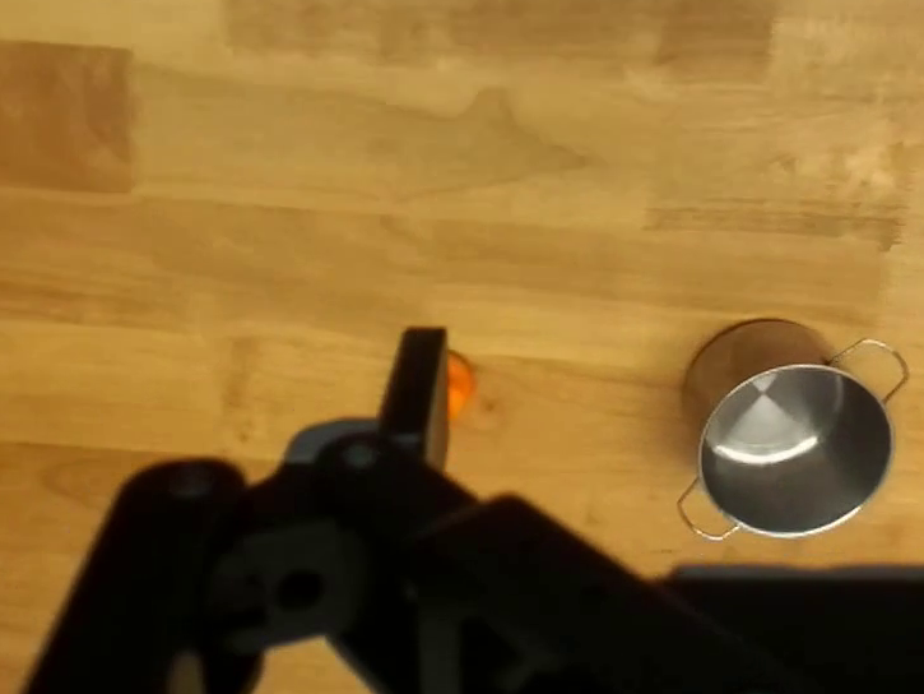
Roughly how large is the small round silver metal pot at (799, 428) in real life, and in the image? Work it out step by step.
True span ≈ 11.0 cm
Edge pixels: (787, 538), (799, 325)
Span in the image = √((799 - 787)² + (538 - 325)²) = 213 px
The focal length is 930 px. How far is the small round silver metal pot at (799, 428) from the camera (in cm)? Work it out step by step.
Depth = focal length × true span / span in the image = 930 × 11.0 / 213 = 48.0 cm
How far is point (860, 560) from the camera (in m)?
0.55
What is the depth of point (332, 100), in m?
0.48
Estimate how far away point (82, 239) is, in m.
0.50
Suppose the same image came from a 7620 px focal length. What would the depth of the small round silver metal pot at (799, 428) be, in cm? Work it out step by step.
Depth = focal length × true span / span in the image = 7620 × 11.0 / 213 = 393.5 cm
